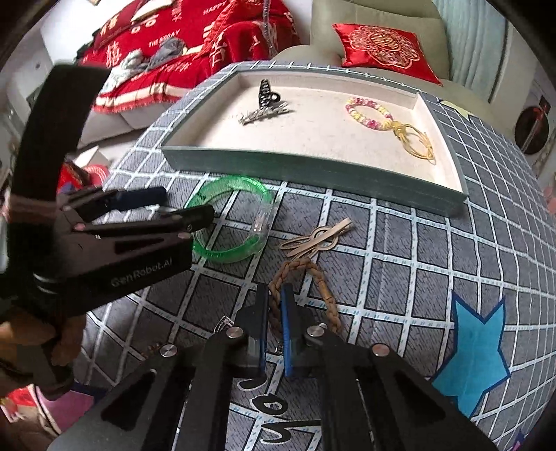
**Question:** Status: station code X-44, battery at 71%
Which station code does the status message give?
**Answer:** X-44

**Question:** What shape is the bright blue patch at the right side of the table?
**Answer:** A star

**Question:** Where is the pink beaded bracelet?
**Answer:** It is in the shallow white tray, next to a yellowish bracelet.

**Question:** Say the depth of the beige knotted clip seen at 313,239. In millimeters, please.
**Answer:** 154 mm

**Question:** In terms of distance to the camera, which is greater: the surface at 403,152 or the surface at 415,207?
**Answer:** The surface at 403,152

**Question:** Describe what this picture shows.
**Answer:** A black gripper reaches over a table with a dark checked cover, where small accessories lie in front of a shallow tray, with chairs and red fabric in the background.

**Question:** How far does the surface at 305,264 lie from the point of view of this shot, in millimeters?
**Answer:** 147 mm

